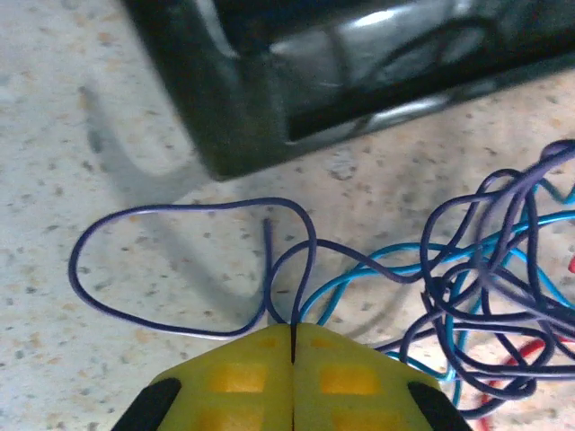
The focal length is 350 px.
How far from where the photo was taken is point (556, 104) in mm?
98

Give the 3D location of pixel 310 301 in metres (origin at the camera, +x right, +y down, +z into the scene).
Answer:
(0.006, 0.024, 0.096)

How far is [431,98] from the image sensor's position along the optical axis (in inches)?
2.44

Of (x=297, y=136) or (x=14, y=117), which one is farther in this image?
(x=14, y=117)

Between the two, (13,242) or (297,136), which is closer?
(297,136)

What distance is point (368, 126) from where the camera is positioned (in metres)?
0.062

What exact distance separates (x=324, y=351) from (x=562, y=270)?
0.081 meters

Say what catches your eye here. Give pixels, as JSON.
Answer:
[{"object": "purple wire", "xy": [181, 209]}]

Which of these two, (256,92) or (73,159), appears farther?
(73,159)

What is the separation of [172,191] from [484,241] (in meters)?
0.084

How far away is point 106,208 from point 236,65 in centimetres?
6.2

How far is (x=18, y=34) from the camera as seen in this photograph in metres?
0.084

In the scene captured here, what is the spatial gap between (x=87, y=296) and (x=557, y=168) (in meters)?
0.136

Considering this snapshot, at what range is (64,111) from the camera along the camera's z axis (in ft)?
0.285

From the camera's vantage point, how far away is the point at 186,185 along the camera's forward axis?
91 millimetres

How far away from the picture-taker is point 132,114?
0.088m

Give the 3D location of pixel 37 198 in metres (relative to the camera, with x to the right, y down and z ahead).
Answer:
(-0.064, -0.004, 0.088)

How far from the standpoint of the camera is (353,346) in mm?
76
